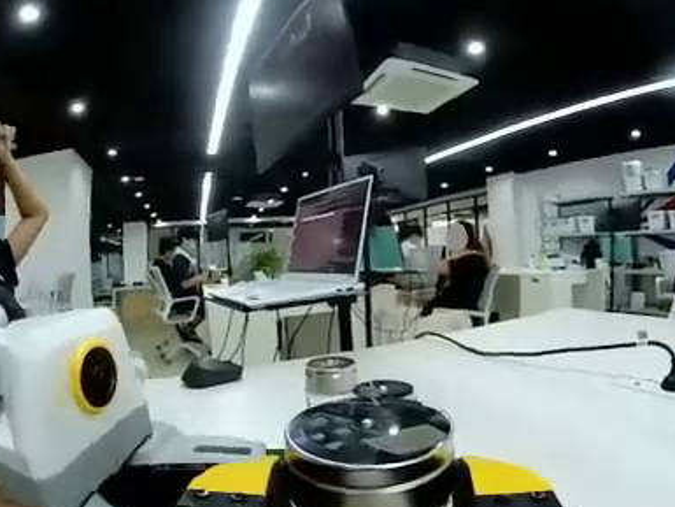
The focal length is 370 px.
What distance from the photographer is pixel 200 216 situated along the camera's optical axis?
5.786 m

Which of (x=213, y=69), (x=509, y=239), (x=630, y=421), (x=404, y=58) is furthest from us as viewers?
(x=509, y=239)

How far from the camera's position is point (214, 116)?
3.692 meters

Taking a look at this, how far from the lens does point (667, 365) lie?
388 millimetres

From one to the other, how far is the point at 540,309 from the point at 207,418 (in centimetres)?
338.8

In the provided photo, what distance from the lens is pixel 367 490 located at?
8.3cm

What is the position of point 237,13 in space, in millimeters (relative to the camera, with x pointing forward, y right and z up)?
(2003, -680, 1588)

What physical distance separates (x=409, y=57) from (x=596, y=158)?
148.74 inches

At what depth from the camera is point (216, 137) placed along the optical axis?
4.355m

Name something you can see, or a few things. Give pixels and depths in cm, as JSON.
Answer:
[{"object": "cap", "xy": [367, 439], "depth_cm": 10.0}]

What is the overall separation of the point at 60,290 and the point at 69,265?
2.830ft

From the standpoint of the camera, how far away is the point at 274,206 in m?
5.702

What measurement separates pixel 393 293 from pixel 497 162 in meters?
4.230

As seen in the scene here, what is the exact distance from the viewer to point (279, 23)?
8.448ft

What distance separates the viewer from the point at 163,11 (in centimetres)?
219.1

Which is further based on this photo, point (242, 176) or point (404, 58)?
point (242, 176)

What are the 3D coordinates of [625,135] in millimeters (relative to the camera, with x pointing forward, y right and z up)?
(3923, 4001, 1834)

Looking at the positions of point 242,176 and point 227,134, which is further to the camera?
point 242,176
